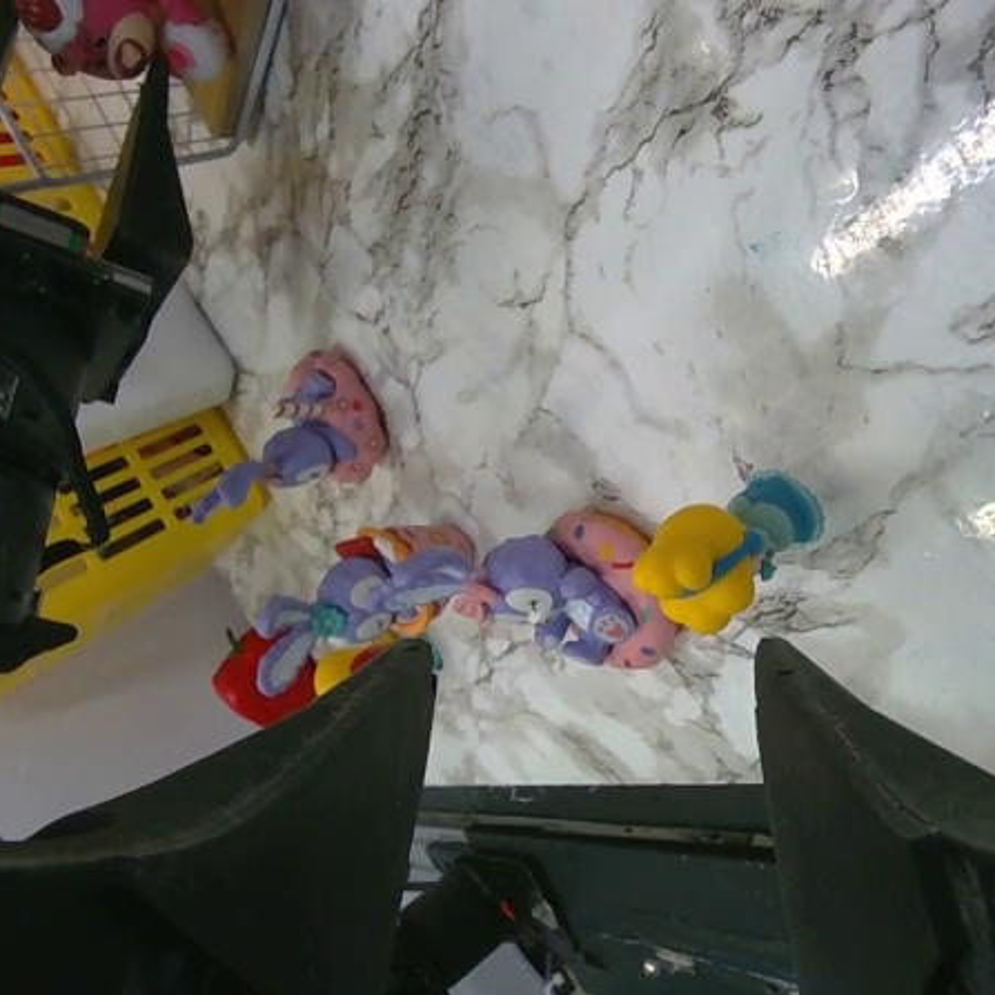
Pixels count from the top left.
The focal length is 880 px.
(1) What is the remaining forward travel for the fingers to reach the pink bear toy @ (x=103, y=38) in m?
Solution: approximately 0.239 m
(2) If the gripper were to line up with the pink bear toy @ (x=103, y=38), would it shift left or right?
Solution: left
